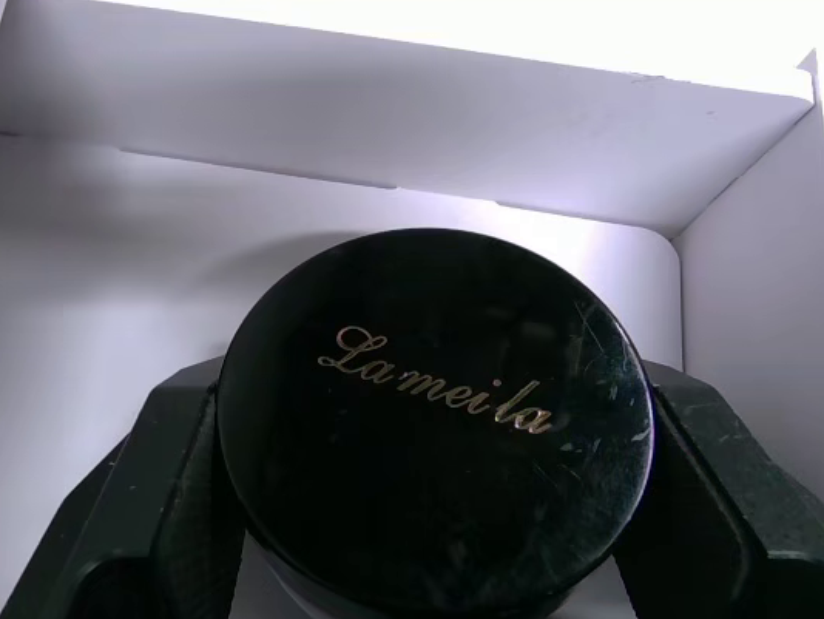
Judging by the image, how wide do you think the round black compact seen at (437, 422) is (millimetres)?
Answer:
about 48 millimetres
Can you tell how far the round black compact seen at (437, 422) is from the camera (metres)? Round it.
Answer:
about 0.07 metres
